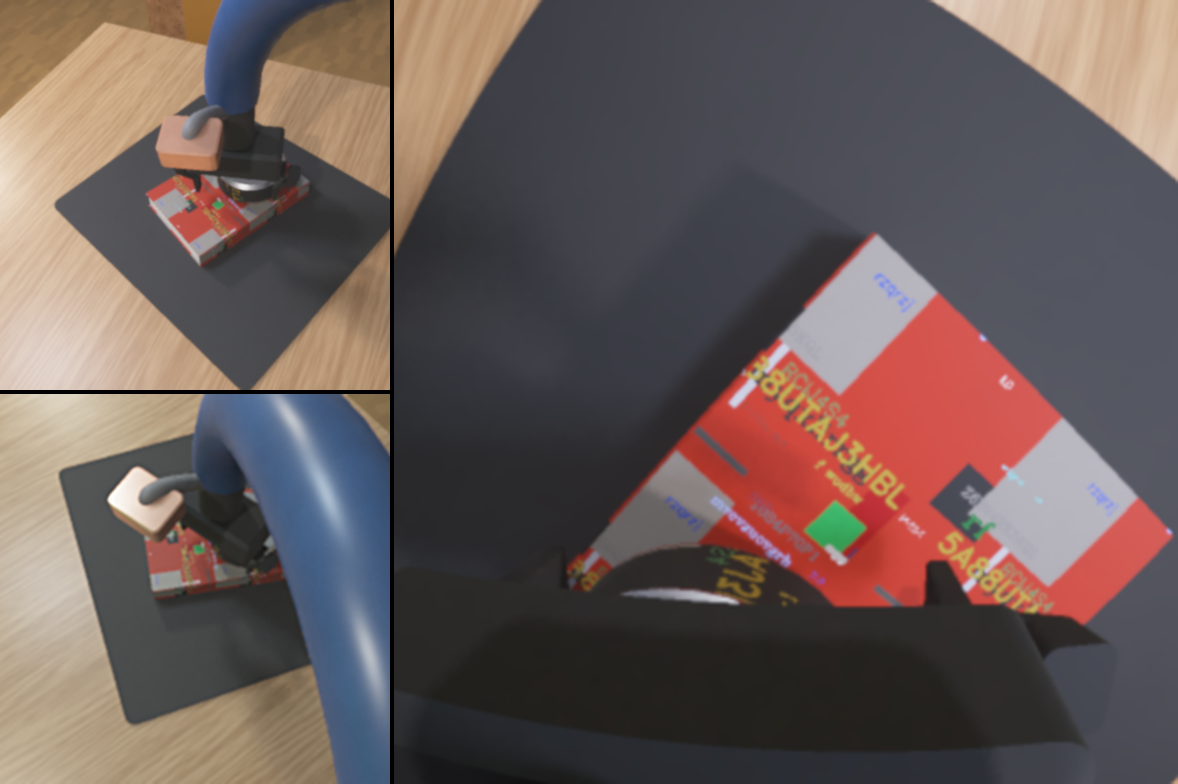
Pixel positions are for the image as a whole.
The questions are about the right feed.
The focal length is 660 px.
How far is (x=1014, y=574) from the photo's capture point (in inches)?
6.51

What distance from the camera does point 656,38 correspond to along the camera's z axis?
0.573 feet

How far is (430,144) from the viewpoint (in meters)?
0.189

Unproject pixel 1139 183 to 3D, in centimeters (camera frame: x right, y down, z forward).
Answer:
(10.3, -6.1, 16.8)

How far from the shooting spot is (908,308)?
0.156 metres

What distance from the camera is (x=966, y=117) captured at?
170mm

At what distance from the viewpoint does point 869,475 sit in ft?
0.539

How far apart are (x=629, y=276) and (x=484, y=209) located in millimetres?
54

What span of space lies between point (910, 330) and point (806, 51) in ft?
0.286

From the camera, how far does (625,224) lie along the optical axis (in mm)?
185

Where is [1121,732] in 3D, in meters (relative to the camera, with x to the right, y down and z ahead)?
(0.120, 0.127, 0.199)

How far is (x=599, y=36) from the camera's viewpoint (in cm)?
17.6
